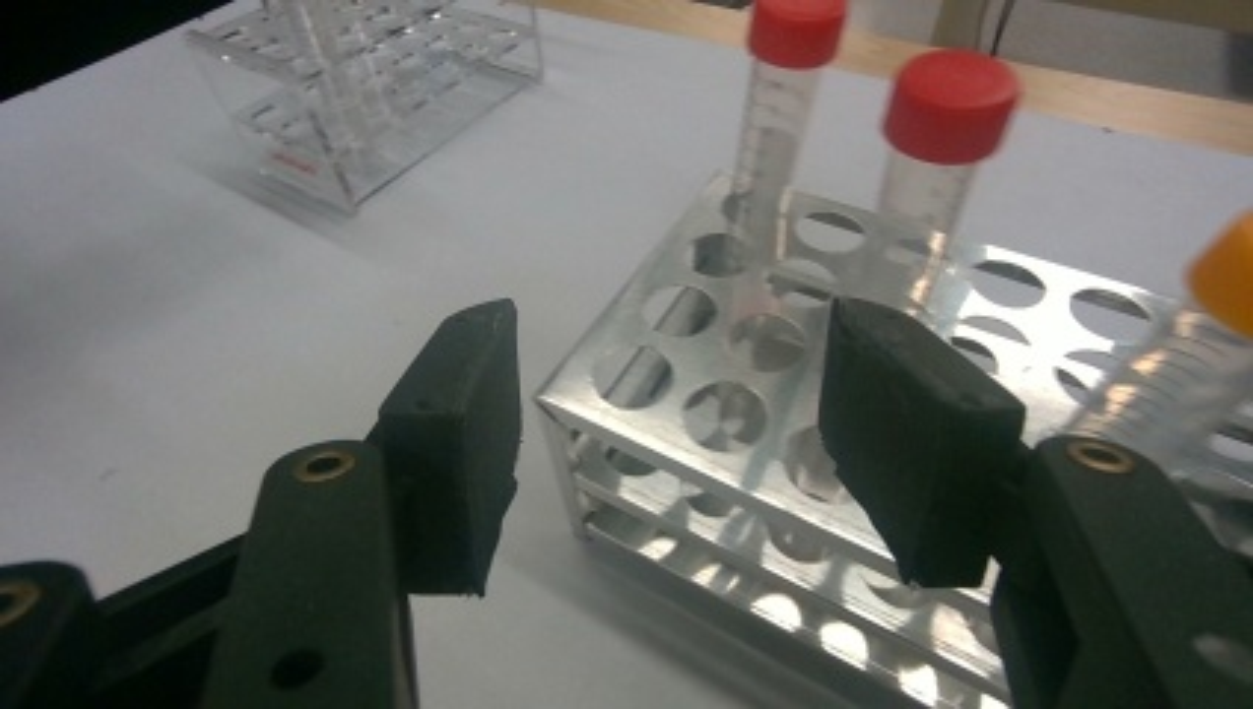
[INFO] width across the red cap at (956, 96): 2.0 cm.
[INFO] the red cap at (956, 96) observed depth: 10.8 cm.
